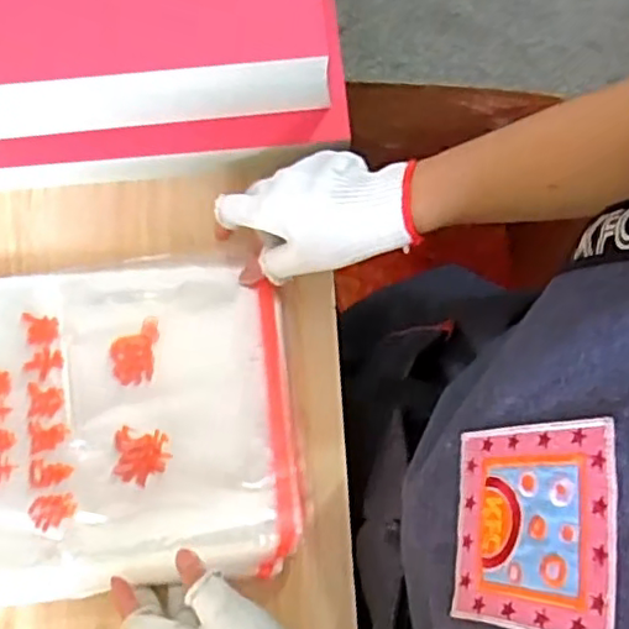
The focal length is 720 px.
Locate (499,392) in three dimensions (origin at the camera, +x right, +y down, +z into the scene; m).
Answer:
(0.080, 0.035, 0.320)

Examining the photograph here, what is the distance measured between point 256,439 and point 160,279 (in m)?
0.14

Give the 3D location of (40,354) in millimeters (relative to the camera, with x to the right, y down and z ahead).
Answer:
(-211, 31, 533)

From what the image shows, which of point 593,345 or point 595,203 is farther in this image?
point 595,203

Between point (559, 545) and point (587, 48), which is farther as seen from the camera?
point (587, 48)

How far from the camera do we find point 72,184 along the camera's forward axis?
1.904 feet

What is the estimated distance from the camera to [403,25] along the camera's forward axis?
1.59 m

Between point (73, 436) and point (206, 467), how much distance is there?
0.10 m

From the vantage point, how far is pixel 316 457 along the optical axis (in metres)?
0.55

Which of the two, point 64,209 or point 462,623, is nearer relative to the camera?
point 462,623

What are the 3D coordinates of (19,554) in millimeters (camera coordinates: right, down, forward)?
(-217, 176, 500)

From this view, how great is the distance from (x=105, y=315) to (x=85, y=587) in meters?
0.20

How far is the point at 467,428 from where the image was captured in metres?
0.33

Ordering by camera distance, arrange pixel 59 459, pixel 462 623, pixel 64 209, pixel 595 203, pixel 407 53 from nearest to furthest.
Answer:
pixel 462 623, pixel 595 203, pixel 59 459, pixel 64 209, pixel 407 53

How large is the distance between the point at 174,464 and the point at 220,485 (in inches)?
1.49

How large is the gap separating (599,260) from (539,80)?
1403 mm

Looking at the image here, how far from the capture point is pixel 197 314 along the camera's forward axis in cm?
55.0

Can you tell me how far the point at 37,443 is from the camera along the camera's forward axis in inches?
20.52

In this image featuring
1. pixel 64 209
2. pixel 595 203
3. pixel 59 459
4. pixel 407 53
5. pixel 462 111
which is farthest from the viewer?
pixel 407 53

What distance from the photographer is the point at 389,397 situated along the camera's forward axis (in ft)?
1.55

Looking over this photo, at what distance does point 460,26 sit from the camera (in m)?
1.60

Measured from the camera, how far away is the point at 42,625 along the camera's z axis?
0.50 metres

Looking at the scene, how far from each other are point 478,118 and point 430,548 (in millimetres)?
815
